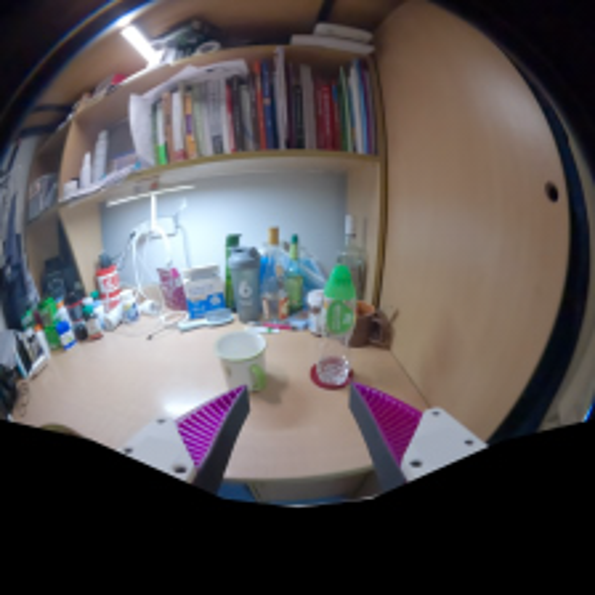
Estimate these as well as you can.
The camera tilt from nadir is 67 degrees.
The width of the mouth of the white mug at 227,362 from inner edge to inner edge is 8.7 cm.
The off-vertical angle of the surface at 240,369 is 1 degree.
